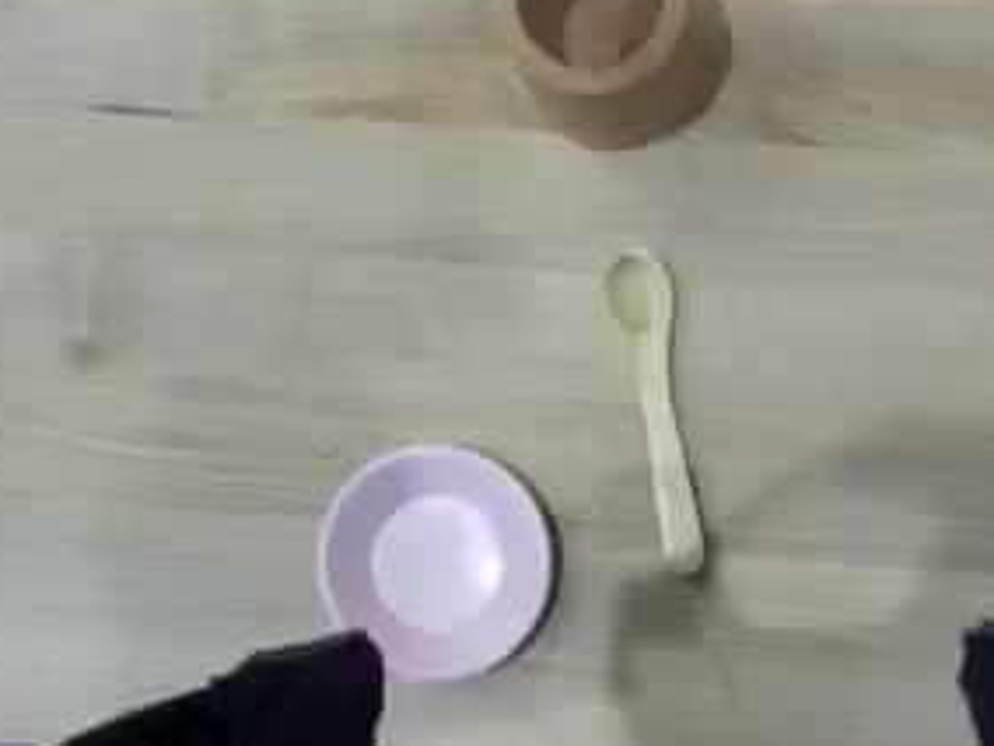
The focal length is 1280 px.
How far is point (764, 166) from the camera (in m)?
0.426
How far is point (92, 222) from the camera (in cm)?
44.4
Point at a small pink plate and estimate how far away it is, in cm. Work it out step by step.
Location: (432, 530)
Edge pixels: (320, 562), (551, 562)
Size in pixels = 551 - 320 = 231 px
True size ≈ 7.8 cm
Depth = focal length * true size / size in pixels = 1280 * 7.8 / 231 = 43.2 cm
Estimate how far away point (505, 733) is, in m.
0.441
